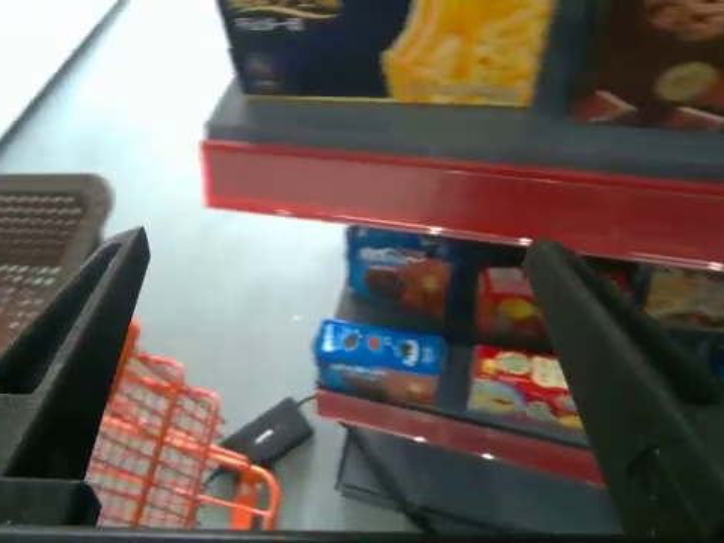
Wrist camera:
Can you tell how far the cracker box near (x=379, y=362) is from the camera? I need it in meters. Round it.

It's roughly 0.53 m from the lens.

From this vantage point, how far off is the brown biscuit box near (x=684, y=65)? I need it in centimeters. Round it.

The brown biscuit box near (x=684, y=65) sits about 19 cm away.

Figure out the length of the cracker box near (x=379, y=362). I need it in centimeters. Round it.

It measures roughly 13 cm.

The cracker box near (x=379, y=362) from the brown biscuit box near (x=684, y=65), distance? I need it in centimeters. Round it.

roughly 38 cm

